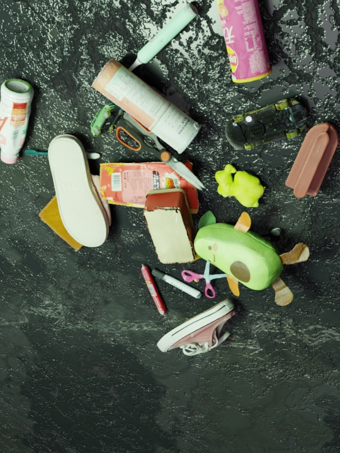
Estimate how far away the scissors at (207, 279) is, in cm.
131.8
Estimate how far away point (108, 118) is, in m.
1.176
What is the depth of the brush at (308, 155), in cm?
106.1
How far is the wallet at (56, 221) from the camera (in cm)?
138.9
